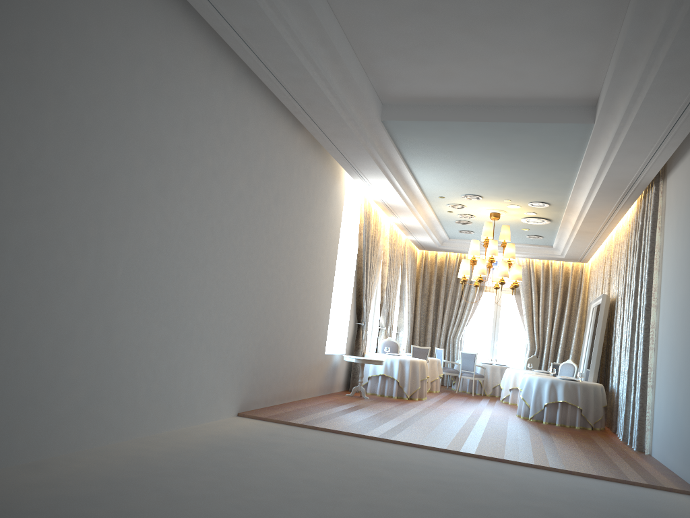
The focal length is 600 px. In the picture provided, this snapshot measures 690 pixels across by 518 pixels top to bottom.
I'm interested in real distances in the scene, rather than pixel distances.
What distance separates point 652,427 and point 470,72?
571 cm

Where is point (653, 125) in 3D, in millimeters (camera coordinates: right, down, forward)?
(3657, -1575, 7073)

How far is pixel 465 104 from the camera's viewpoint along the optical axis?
8.39 metres

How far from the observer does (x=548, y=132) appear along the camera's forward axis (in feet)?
27.5

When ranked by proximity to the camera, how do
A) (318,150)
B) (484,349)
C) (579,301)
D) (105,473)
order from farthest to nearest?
(484,349) > (579,301) > (318,150) > (105,473)

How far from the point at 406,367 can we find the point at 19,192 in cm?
944

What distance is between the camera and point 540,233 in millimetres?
15251

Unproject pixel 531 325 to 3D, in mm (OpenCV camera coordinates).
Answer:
(5471, 1942, 17483)

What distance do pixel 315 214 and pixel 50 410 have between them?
19.7 ft

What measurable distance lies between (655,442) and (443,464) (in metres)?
3.99

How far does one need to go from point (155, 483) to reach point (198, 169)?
3.30 meters

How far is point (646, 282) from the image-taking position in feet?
30.3

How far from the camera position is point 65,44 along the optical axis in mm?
4457

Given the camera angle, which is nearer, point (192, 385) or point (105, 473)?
point (105, 473)

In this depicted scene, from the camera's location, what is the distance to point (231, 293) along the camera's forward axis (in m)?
7.34

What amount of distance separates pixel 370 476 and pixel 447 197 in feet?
27.3

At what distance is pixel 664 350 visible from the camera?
8342 millimetres

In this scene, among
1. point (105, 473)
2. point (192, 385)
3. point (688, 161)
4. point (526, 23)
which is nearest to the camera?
point (105, 473)

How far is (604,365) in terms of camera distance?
1319 cm

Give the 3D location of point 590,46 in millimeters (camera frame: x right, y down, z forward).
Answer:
(2643, -2288, 6431)

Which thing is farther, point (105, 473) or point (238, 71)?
point (238, 71)

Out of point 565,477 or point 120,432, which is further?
point 565,477

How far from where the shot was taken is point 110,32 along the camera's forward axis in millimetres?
4909
